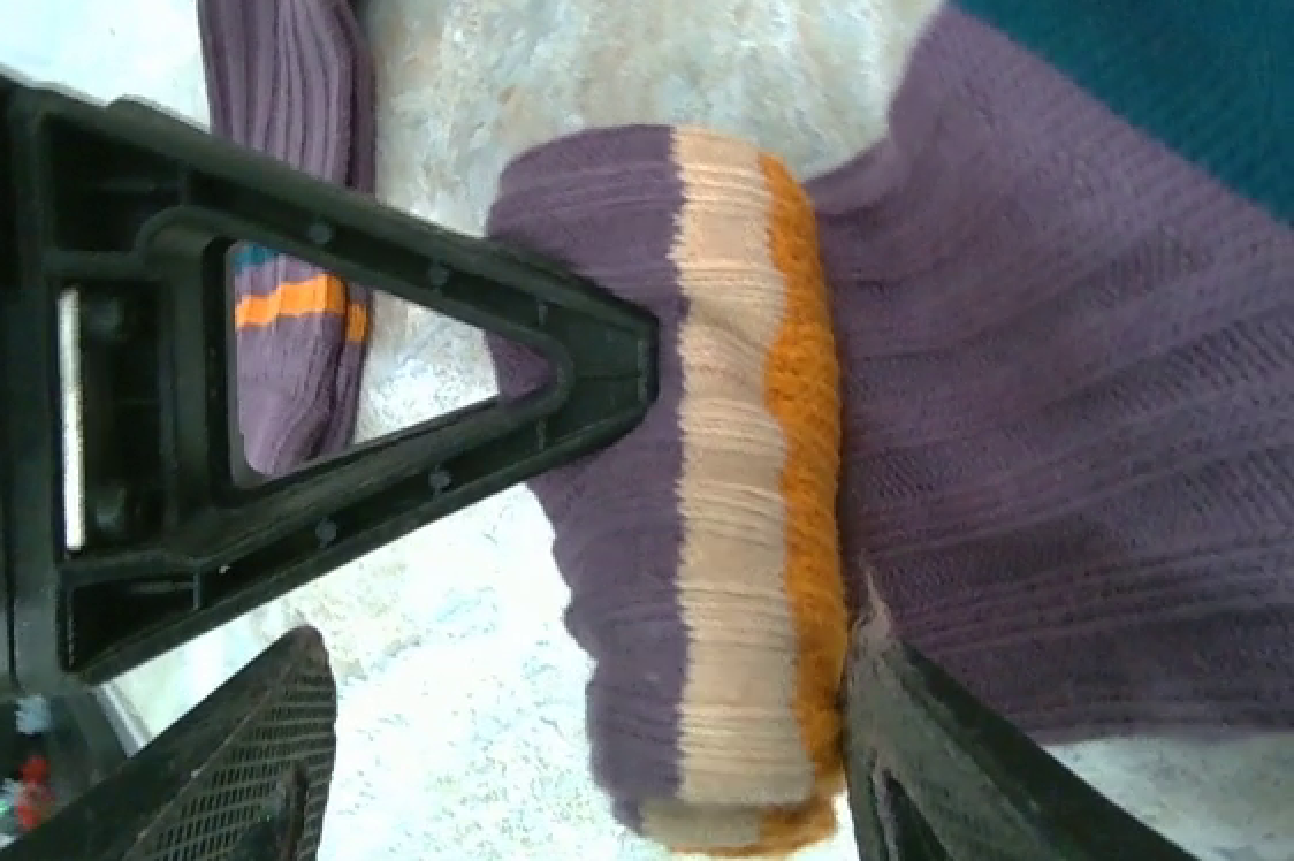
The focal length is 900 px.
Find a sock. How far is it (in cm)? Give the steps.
Position in the image: (698, 535)
Endpoints: (634, 127), (757, 853)
Size in pixels = √((757 − 634)² + (853 − 127)²) = 736 px
Real size ≈ 8.7 cm
Distance = focal length × real size / size in pixels = 900 × 8.7 / 736 = 10.6 cm
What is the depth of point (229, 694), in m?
0.076
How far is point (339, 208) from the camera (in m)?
0.104
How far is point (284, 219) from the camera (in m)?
0.104
